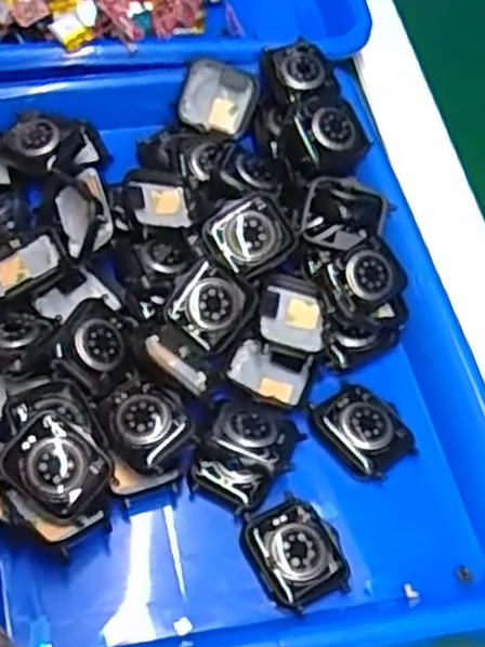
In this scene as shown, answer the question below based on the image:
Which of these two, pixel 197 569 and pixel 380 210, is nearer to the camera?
pixel 197 569

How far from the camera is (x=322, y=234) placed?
1.378 ft

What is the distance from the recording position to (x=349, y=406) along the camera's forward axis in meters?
0.382

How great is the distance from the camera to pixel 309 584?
0.332 meters

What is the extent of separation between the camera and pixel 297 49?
47.7 centimetres

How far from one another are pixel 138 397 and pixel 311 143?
170mm

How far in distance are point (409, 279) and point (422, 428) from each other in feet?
0.250

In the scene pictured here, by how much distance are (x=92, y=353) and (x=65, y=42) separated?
205 millimetres

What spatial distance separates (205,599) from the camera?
1.089 ft

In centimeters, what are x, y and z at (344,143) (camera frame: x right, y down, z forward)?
(5.2, -9.3, 44.5)

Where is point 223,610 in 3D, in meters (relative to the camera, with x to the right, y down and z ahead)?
(-0.008, 0.124, 0.331)

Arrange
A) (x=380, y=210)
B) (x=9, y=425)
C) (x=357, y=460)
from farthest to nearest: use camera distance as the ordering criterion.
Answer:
1. (x=380, y=210)
2. (x=357, y=460)
3. (x=9, y=425)

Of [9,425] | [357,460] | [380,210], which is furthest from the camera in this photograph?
[380,210]

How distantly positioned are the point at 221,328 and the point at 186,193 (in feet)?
0.304

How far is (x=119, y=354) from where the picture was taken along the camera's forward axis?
0.367m

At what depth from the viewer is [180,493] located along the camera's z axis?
0.352 meters

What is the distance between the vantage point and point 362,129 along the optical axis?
46.0 cm

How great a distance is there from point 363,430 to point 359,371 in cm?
3.8

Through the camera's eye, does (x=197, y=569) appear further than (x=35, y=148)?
No

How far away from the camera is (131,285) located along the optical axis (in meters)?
0.393

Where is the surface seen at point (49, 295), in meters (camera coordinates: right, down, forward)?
(-0.099, -0.013, 0.402)

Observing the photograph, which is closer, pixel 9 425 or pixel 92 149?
pixel 9 425

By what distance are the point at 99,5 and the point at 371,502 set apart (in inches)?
12.79
